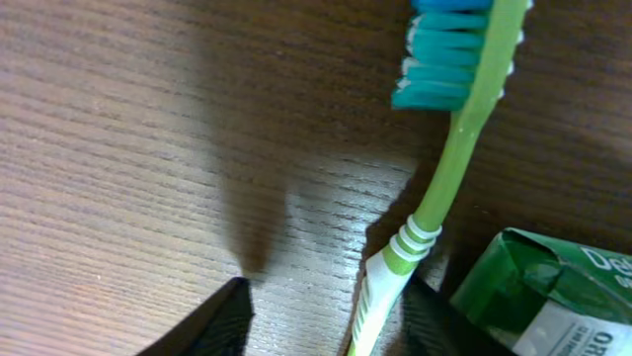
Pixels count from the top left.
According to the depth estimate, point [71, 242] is ten centimetres from the camera.
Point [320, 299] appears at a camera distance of ten centimetres.
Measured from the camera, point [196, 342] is six centimetres away.
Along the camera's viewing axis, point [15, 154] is eight centimetres out.
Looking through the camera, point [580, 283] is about seven centimetres away.
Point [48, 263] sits ten centimetres from the camera.
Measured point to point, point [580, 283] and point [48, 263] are fifteen centimetres apart.
